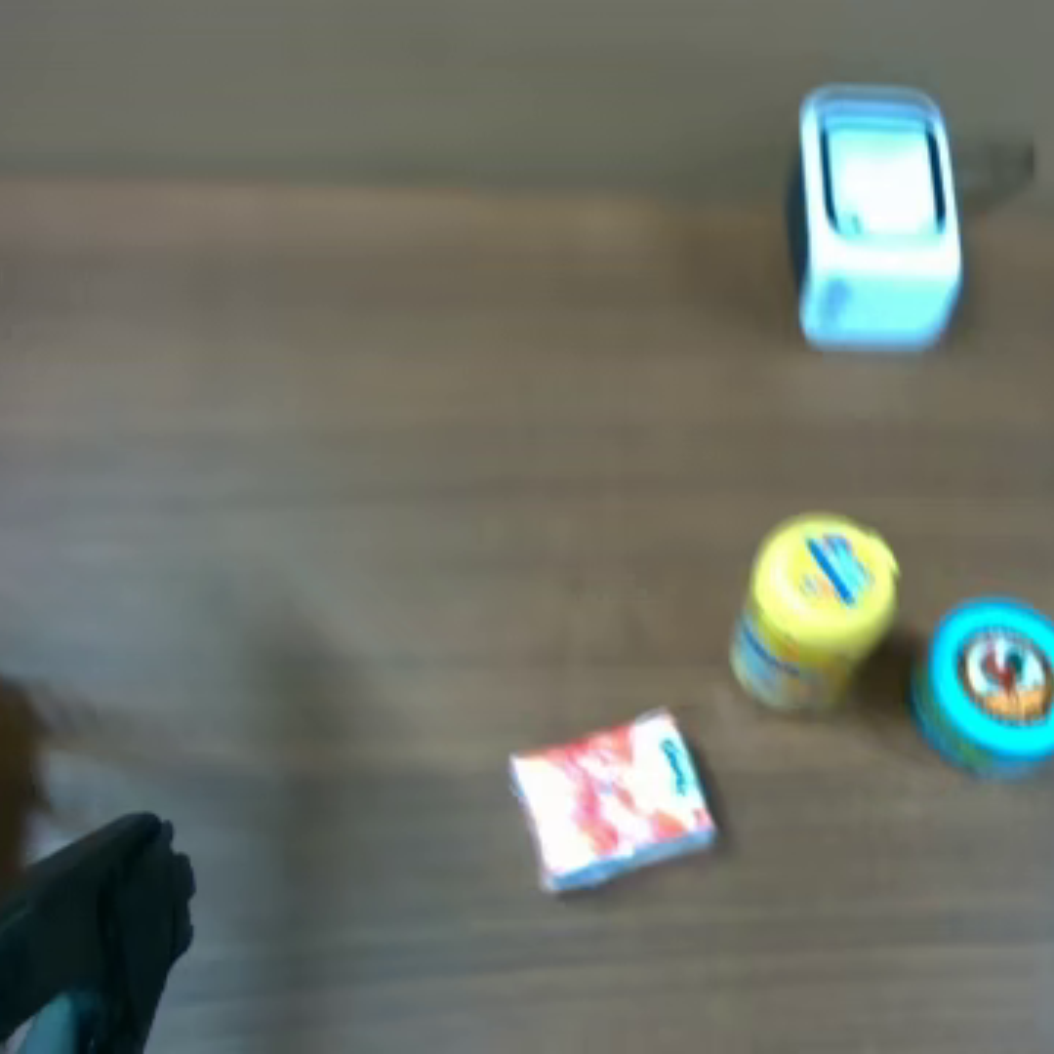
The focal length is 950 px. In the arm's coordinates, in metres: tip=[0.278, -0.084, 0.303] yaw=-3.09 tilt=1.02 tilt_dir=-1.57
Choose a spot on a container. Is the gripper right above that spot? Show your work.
Container: pixel (999, 686)
Going straight down, the gripper lands at: (577, 1050)
Gap right in the image ≈ 0.181 m
Gap up in the image ≈ 0.146 m
Image right, in the arm's axes = (cos(yaw), sin(yaw)) = (cos(-3.09), sin(-3.09)) = (-0.999, -0.052)
Image up, in the arm's axes = (-sin(yaw), cos(yaw)) = (0.052, -0.999)
Move = gap right * image right + gap up * image up = 0.181 * (-0.999, -0.052) + 0.146 * (0.052, -0.999) = (-0.173, -0.155) m
Goal = tip + move = (0.278, -0.084) + (-0.173, -0.155) = (0.105, -0.239) m
Distance to move = sqrt((-0.173)^2 + (-0.155)^2) = 0.232 m
Lined up (within 0.02 m)? 0.232 >= 0.02, so no
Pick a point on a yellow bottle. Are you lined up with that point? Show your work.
Yellow bottle: pixel (824, 601)
Going straight down, the gripper lands at: (577, 1050)
Gap right in the image ≈ 0.086 m
Gap up in the image ≈ 0.152 m
Image right, in the arm's axes = (cos(yaw), sin(yaw)) = (cos(-3.09), sin(-3.09)) = (-0.999, -0.052)
Image up, in the arm's axes = (-sin(yaw), cos(yaw)) = (0.052, -0.999)
Move = gap right * image right + gap up * image up = 0.086 * (-0.999, -0.052) + 0.152 * (0.052, -0.999) = (-0.078, -0.156) m
Goal = tip + move = (0.278, -0.084) + (-0.078, -0.156) = (0.200, -0.240) m
Distance to move = sqrt((-0.078)^2 + (-0.156)^2) = 0.174 m
Lined up (within 0.02 m)? 0.174 >= 0.02, so no
